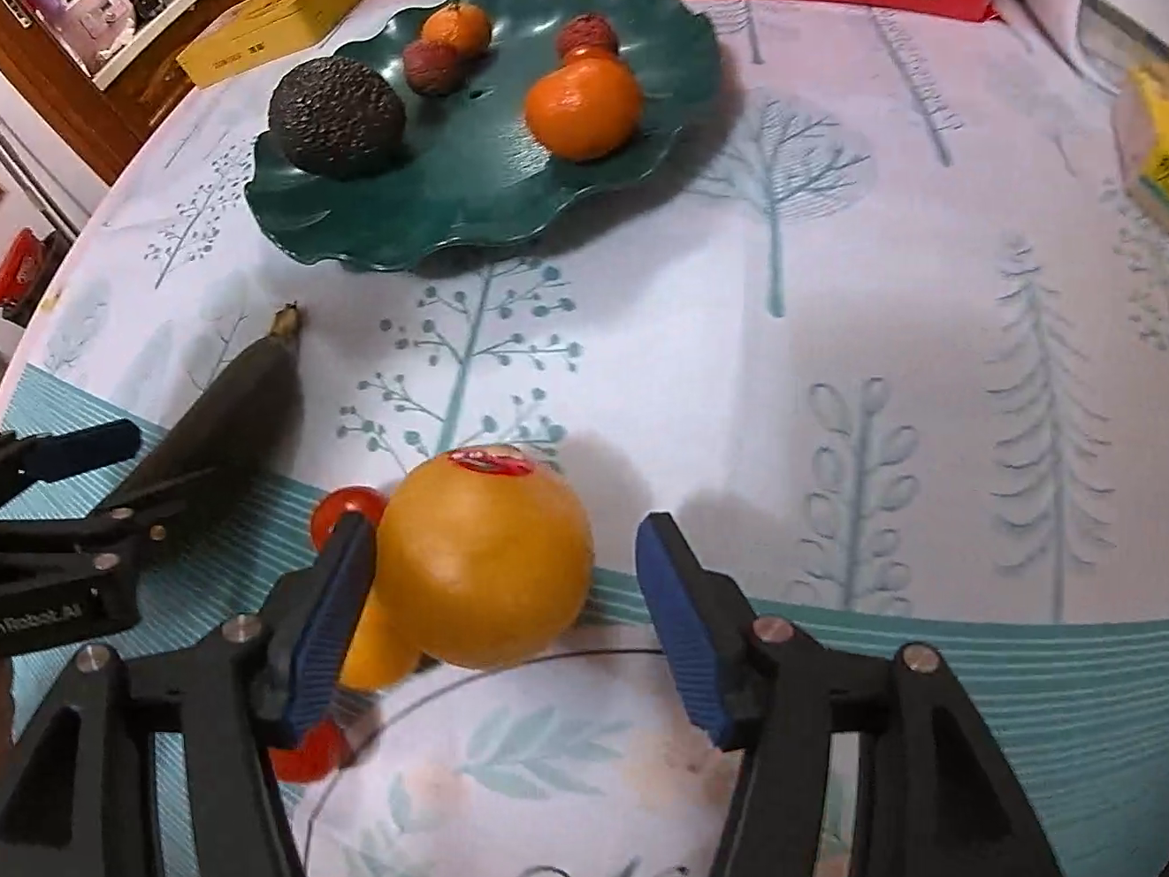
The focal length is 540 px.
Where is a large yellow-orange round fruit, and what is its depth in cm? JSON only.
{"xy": [481, 537], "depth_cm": 10.1}
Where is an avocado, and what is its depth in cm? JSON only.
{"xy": [333, 113], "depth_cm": 20.5}
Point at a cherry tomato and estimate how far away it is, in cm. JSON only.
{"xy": [353, 497], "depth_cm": 14.5}
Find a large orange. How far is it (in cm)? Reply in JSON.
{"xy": [584, 110], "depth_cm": 17.4}
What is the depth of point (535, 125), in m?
0.19
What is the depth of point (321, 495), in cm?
17.4
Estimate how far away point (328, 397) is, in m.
0.19
